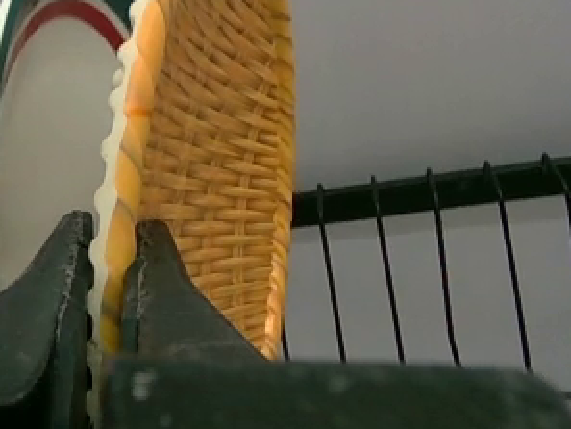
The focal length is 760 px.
**Question:** What's the z-distance of the spot at pixel (x=473, y=231) from the camera?
1: 36.3 cm
2: 69.2 cm
**Answer:** 1

**Question:** camera to the spot at pixel (x=545, y=277) distance pls
1: 89.6 cm
2: 58.2 cm
3: 24.5 cm
4: 37.8 cm
**Answer:** 4

**Question:** Which one is less deep in the scene, the spot at pixel (x=118, y=291) or the spot at pixel (x=560, y=353)?
1: the spot at pixel (x=118, y=291)
2: the spot at pixel (x=560, y=353)
**Answer:** 1

**Question:** What's the z-distance of the spot at pixel (x=168, y=112) from the camera?
1: 37.2 cm
2: 8.8 cm
3: 18.1 cm
**Answer:** 3

**Question:** Which is closer to the camera if you compare the spot at pixel (x=496, y=337) and the spot at pixel (x=227, y=187)?
1: the spot at pixel (x=227, y=187)
2: the spot at pixel (x=496, y=337)
**Answer:** 1

